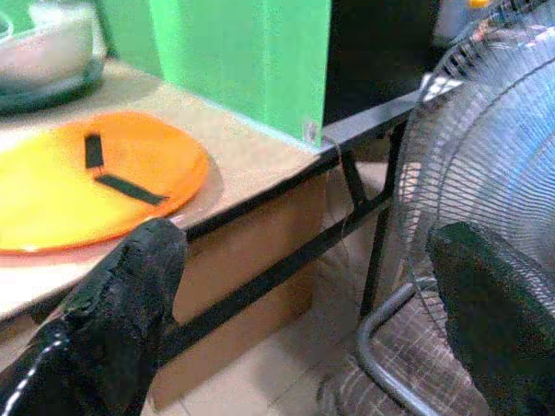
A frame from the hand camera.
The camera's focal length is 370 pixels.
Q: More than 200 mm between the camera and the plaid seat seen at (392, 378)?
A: yes
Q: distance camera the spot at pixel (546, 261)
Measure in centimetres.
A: 31.2 cm
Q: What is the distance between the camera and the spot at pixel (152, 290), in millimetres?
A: 77 mm
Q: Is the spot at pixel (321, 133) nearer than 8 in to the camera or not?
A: no
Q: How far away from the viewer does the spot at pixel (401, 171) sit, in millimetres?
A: 347 mm
